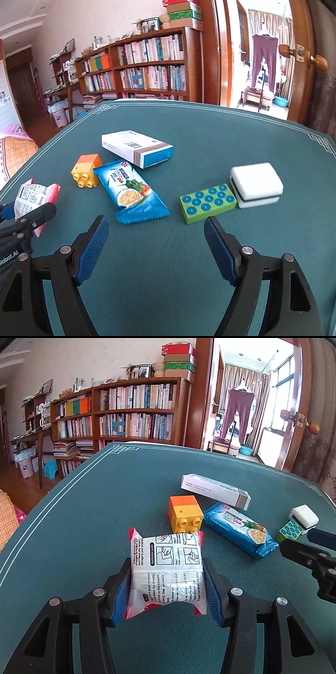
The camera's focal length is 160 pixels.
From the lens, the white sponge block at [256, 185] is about 0.16 metres away.
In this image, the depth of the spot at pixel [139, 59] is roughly 1.14 metres.
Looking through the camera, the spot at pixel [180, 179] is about 0.21 metres away.
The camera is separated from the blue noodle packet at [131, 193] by 0.17 metres.
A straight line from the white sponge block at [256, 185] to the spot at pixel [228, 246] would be 0.11 metres long.
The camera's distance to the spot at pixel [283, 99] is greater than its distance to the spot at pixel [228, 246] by 2.61 metres.
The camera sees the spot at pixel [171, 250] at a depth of 0.14 metres.
